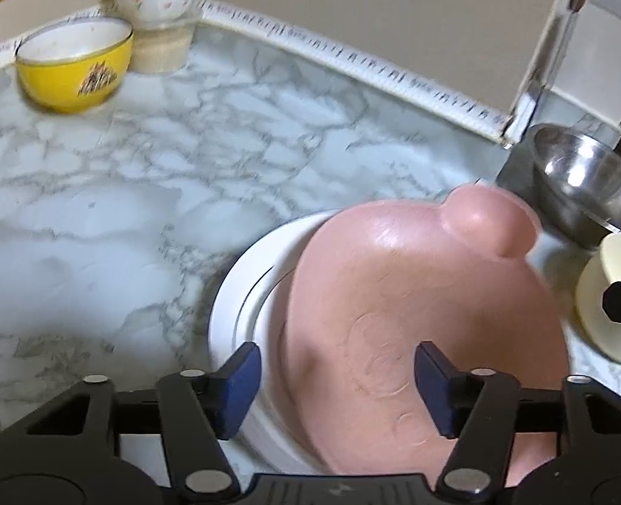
the point at (435, 39) vs the point at (36, 306) depth delta = 12 cm.
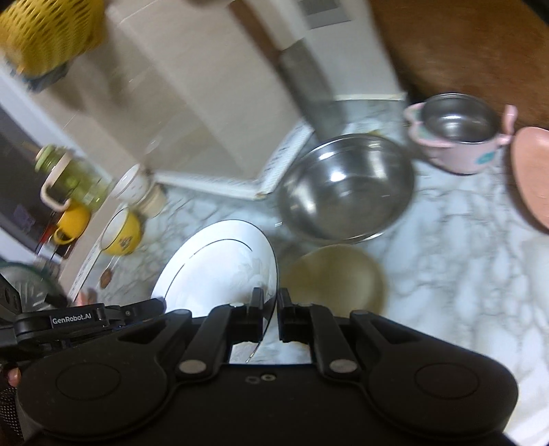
the point at (184, 158) vs the point at (401, 272) depth delta = 17 cm.
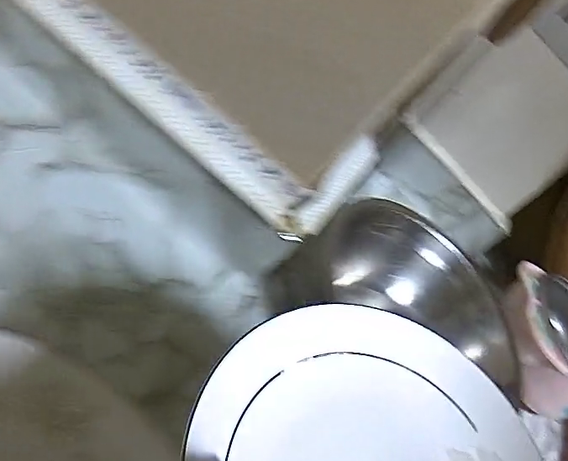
the point at (474, 295) vs the point at (140, 406) depth delta = 18 cm.
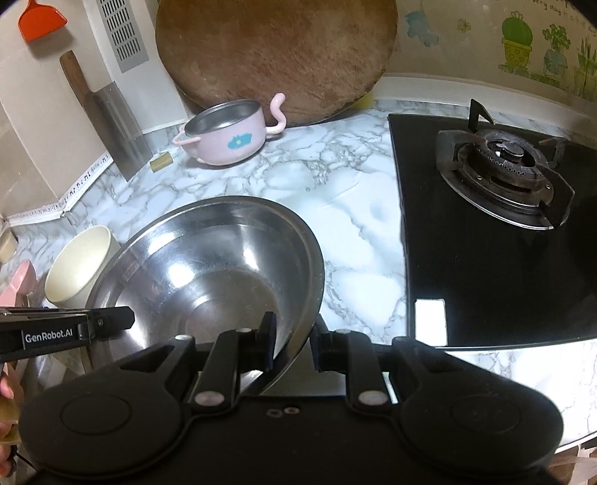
the point at (249, 185) vs the point at (220, 287) depth delta = 16 cm.
